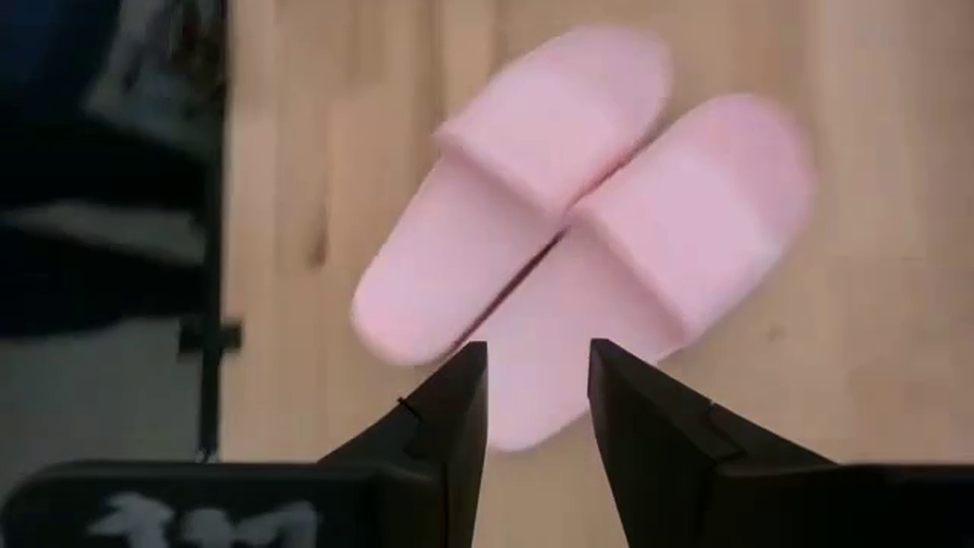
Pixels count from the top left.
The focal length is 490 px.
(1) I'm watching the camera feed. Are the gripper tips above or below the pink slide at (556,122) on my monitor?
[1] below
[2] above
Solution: [1]
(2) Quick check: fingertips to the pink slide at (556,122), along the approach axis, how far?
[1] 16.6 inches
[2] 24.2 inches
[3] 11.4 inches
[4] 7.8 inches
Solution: [4]
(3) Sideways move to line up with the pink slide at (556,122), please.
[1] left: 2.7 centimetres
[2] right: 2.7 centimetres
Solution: [2]
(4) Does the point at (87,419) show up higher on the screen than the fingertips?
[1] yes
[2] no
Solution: [2]
